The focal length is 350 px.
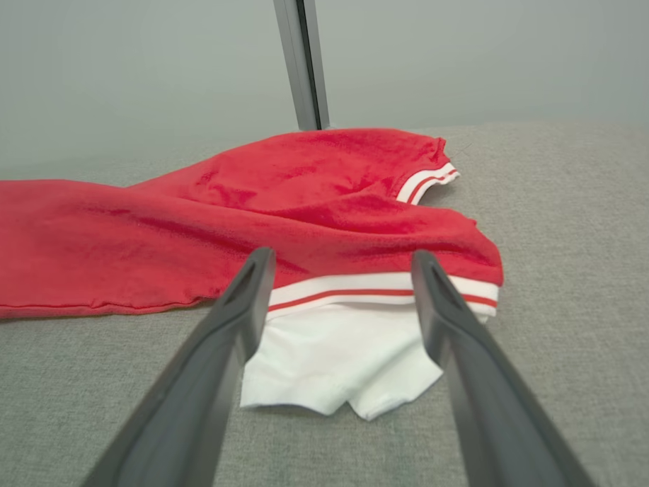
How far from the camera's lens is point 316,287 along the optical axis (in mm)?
205

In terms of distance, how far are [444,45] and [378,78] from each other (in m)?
0.12

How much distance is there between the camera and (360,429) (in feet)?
0.53

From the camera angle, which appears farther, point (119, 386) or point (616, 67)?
point (616, 67)

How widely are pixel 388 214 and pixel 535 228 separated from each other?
12.3 cm

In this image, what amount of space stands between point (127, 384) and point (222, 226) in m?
0.10

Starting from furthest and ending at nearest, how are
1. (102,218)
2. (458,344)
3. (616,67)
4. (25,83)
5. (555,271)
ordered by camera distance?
1. (25,83)
2. (616,67)
3. (102,218)
4. (555,271)
5. (458,344)

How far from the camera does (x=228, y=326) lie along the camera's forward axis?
80 millimetres

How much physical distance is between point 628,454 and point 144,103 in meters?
0.84

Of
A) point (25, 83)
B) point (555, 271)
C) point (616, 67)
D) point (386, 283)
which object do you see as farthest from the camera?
point (25, 83)

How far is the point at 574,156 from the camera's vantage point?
305 mm

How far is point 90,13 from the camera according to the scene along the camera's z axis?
60.3cm

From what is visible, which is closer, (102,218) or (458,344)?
(458,344)

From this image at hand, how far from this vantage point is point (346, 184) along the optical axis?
261 millimetres

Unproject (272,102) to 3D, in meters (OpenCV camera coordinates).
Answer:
(-0.101, -0.273, 0.675)

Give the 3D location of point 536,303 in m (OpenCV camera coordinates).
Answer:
(0.123, 0.035, 0.194)

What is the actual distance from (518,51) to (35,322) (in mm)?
708

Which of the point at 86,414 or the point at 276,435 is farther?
the point at 86,414

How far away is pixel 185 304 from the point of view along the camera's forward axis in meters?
0.22

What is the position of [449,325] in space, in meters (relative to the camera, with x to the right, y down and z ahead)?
(0.029, 0.019, 0.080)

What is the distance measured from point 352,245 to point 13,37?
2.771ft

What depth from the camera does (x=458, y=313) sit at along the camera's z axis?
8.2 cm

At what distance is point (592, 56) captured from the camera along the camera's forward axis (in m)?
0.53
